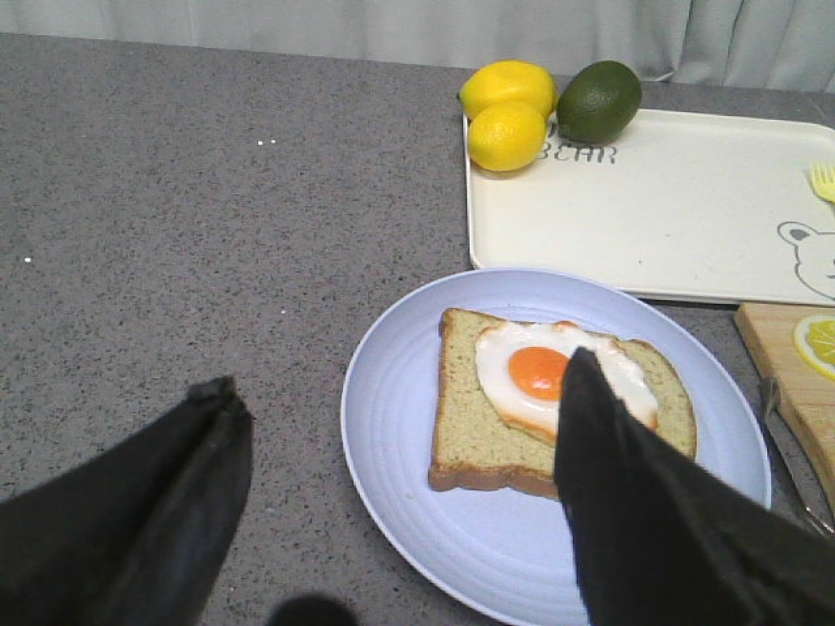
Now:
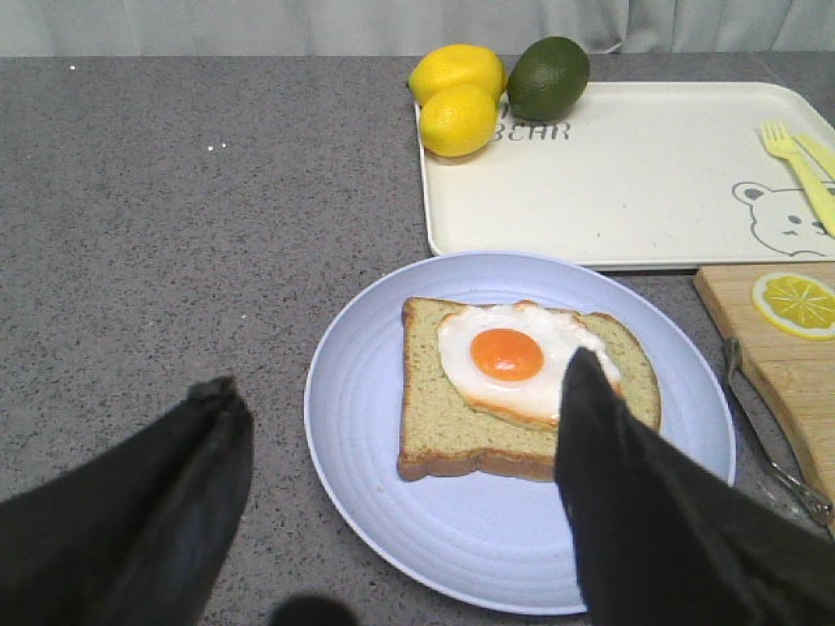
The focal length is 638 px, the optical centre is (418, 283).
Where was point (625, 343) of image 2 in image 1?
[663, 373]
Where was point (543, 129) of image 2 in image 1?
[589, 152]
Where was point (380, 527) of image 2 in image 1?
[408, 534]
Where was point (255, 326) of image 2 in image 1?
[293, 322]
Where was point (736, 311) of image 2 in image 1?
[777, 351]
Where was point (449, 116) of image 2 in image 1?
[499, 131]
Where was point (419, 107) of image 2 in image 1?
[468, 120]
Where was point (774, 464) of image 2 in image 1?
[807, 509]
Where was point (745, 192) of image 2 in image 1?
[791, 232]
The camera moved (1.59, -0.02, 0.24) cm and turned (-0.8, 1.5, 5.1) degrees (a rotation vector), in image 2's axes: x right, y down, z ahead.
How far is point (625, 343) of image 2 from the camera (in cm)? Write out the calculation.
In image 1: (663, 373)
Lens distortion: small
With the camera's turn undone = (663, 373) rotated by (0.8, -1.5, -5.1) degrees = (650, 342)
Shift in x = 650 − 625 = 25 px
Pixels from centre = 650 − 418 = 232 px
Depth = (focal length × move right − pixels from centre × move ahead) ÷ shift = (638 × 1.59 − 232 × 0.24) ÷ 25 = (1014.42 − 55.68) ÷ 25 = 958.74 ÷ 25 = 38.3 cm
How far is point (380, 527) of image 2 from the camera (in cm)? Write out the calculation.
In image 1: (408, 534)
Lens distortion: small
With the camera's turn undone = (408, 534) rotated by (0.8, -1.5, -5.1) degrees = (413, 524)
Shift in x = 413 − 380 = 33 px
Pixels from centre = 413 − 418 = -5 px
Depth = (focal length × move right − pixels from centre × move ahead) ÷ shift = (638 × 1.59 − (-5) × 0.24) ÷ 33 = (1014.42 − (-1.2)) ÷ 33 = 1015.62 ÷ 33 = 30.8 cm
